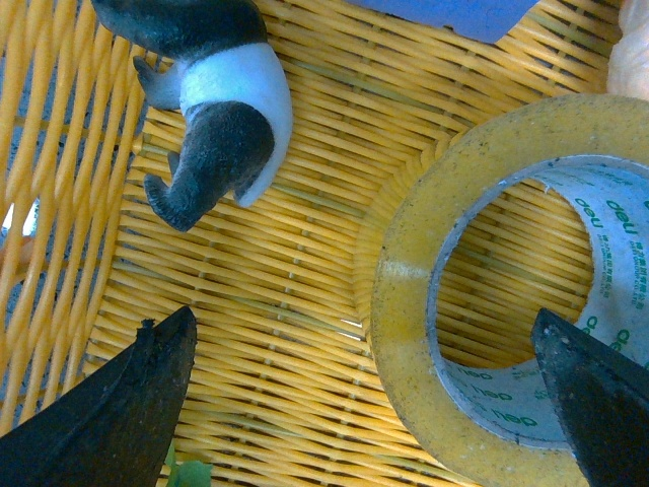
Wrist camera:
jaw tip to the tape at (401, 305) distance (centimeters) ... 1.0
